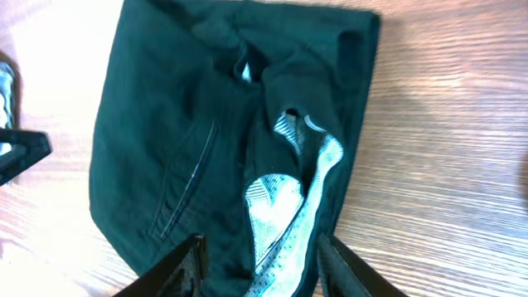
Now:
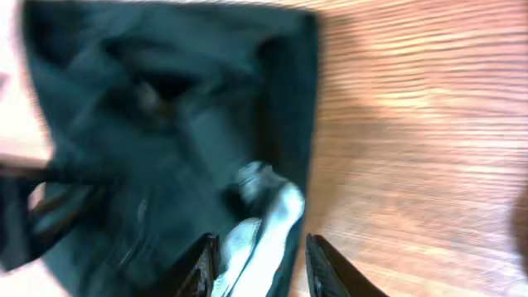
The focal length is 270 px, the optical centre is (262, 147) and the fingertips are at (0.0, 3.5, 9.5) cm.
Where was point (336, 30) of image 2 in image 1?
[392, 28]
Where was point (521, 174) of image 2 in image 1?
out of view
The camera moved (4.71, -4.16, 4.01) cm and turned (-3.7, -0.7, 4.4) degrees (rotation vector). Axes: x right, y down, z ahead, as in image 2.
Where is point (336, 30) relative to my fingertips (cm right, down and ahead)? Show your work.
Match in image 1: (392, 28)
Lens distortion: small
Corrected for the turn = (392, 28) rotated by (3.7, 0.7, -4.4) degrees = (390, -5)
Parallax in x = 390 − 336 = 54 px
Pixels from centre = 390 − 262 = 128 px
Depth = (focal length × move right − pixels from centre × move ahead) ÷ parallax = (270 × 4.71 − 128 × 4.01) ÷ 54 = (1271.7 − 513.28) ÷ 54 = 758.42 ÷ 54 = 14.0 cm
Right of the camera = (x − centre x) × depth ÷ focal length = (336 − 262) × 14.0 ÷ 270 = 3.8 cm
Down from the camera = (y − centre y) × depth ÷ focal length = (30 − 147) × 14.0 ÷ 270 = -6.1 cm
Offset = (right, down, depth) − fingertips = (3.8, -6.1, 14.0) − (0.0, 3.5, 9.5) = (3.8, -9.6, 4.5) cm
If I closed now, would that point be between the fingertips? no
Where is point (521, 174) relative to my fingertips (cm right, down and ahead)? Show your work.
Match in image 1: out of view, so can't triangulate
Depth by eye ≈ 12.1 cm
Right of the camera ≈ 11.8 cm
Down from the camera ≈ 1.2 cm
Offset = (right, down, depth) − fingertips = (11.8, 1.2, 12.1) − (0.0, 3.5, 9.5) = (11.8, -2.3, 2.6) cm
If I closed now, would that point be between the fingertips? no
